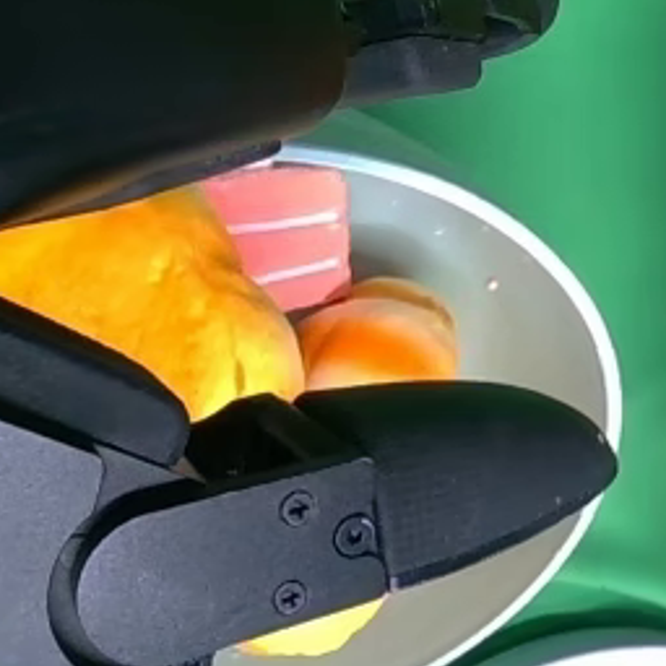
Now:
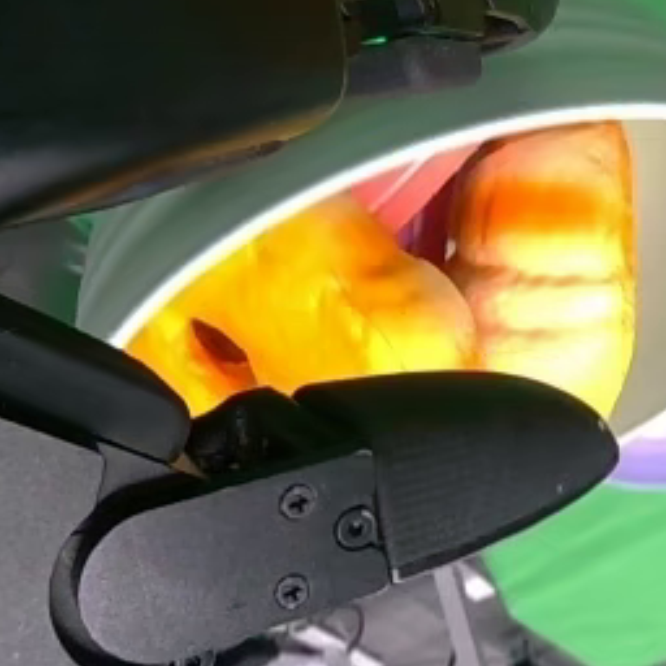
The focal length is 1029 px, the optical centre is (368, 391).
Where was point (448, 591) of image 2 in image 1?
out of view
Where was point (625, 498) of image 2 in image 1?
out of view
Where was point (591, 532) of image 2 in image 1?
out of view
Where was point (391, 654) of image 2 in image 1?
out of view
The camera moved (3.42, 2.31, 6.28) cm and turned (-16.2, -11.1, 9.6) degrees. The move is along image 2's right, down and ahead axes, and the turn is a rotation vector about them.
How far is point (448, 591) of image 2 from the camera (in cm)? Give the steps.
Match in image 1: out of view, so can't triangulate
Depth: about 237.3 cm
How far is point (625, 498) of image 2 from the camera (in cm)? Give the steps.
Match in image 1: out of view, so can't triangulate
Depth: about 59.2 cm
